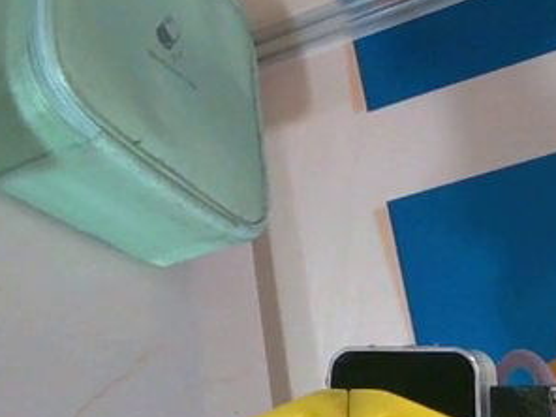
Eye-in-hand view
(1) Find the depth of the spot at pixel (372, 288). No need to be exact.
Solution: It's 779 millimeters away.
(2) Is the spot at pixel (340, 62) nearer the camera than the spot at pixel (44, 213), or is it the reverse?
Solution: The nearer one is the spot at pixel (44, 213).
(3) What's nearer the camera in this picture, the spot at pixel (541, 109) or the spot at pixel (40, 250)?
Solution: The spot at pixel (40, 250).
